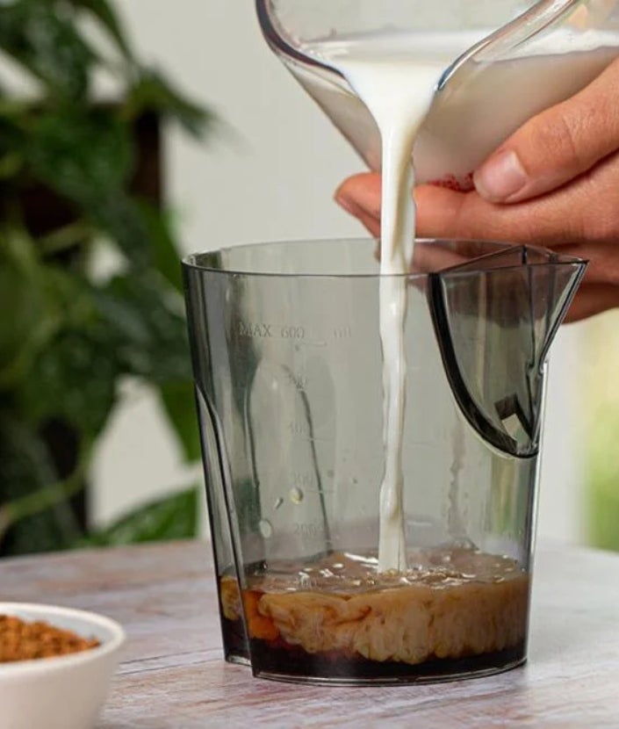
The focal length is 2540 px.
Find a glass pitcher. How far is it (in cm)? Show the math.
Pixel: (334, 454)
Endpoints: (370, 682), (373, 243)
Span in the image = sqrt((373 - 370)^2 + (682 - 243)^2) = 439 px
True span: about 12.4 cm
Depth = focal length * true span / span in the image = 2540 * 12.4 / 439 = 71.7 cm
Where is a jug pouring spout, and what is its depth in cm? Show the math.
Pixel: (501, 337)
Endpoints: (494, 446), (512, 246)
Span in the image = sqrt((512 - 494)^2 + (446 - 246)^2) = 201 px
True span: about 5.7 cm
Depth = focal length * true span / span in the image = 2540 * 5.7 / 201 = 72.0 cm
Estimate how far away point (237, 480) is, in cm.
73.5
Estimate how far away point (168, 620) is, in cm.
80.5
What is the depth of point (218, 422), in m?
0.740
